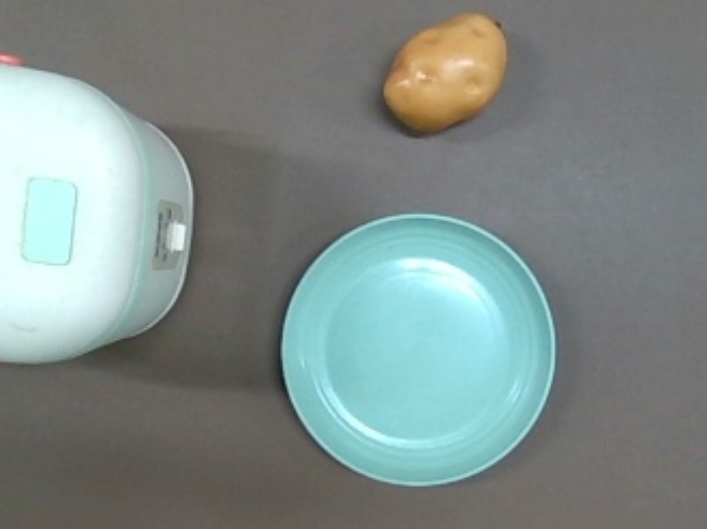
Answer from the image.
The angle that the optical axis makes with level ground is 86°.
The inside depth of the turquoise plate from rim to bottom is 15 millimetres.
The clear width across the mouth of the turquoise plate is 185 millimetres.
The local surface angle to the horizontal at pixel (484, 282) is 16°.
